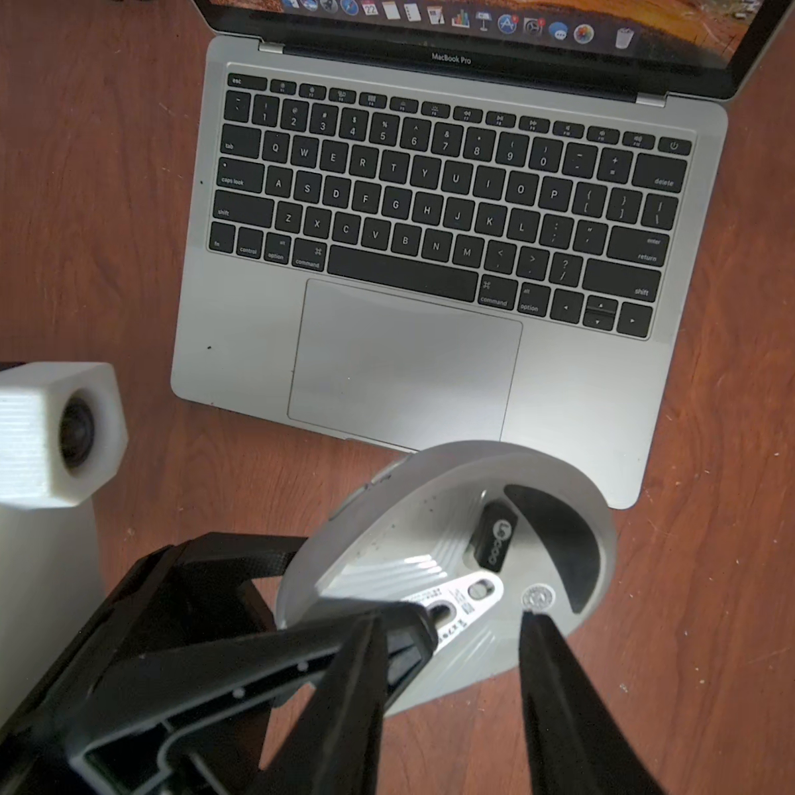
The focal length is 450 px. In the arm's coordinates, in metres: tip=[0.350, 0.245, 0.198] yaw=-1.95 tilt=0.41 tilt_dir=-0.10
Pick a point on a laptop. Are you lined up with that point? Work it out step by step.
Laptop: at (458, 163)
Where the gripper would land: (473, 566)
Gap right in the picture ≈ -0.023 m
Gap up in the picture ≈ 0.162 m
Picture right, in the arm's axes = (cos(yaw), sin(yaw)) = (cos(-1.95), sin(-1.95)) = (-0.370, -0.929)
Picture up, in the arm's axes = (-sin(yaw), cos(yaw)) = (0.929, -0.370)
Move = gap right × picture right + gap up × picture up = -0.023 × (-0.370, -0.929) + 0.162 × (0.929, -0.370) = (0.159, -0.039) m
Target = tip + move = (0.350, 0.245) + (0.159, -0.039) = (0.509, 0.206) m
Length of the move = √(0.159² + (-0.039)²) = 0.164 m
Lined up (within 0.02 m)? 0.164 ≥ 0.02, so no
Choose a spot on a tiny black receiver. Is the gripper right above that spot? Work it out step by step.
Tiny black receiver: at (498, 523)
Where the gripper would land: (473, 566)
Gap right in the picture ≈ 0.007 m
Gap up in the picture ≈ 0.012 m
Picture right, in the arm's axes = (cos(yaw), sin(yaw)) = (cos(-1.95), sin(-1.95)) = (-0.370, -0.929)
Picture up, in the arm's axes = (-sin(yaw), cos(yaw)) = (0.929, -0.370)
Move = gap right × picture right + gap up × picture up = 0.007 × (-0.370, -0.929) + 0.012 × (0.929, -0.370) = (0.009, -0.011) m
Target = tip + move = (0.350, 0.245) + (0.009, -0.011) = (0.359, 0.234) m
Length of the move = √(0.009² + (-0.011)²) = 0.014 m
Lined up (within 0.02 m)? 0.014 < 0.02, so yes
